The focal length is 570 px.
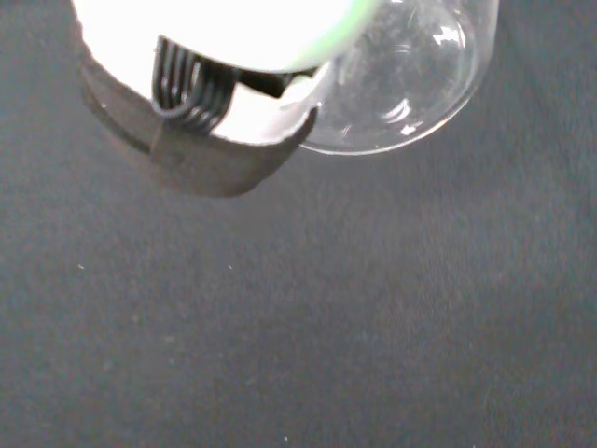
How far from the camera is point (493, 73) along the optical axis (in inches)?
9.90

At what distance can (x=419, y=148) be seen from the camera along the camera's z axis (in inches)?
9.17

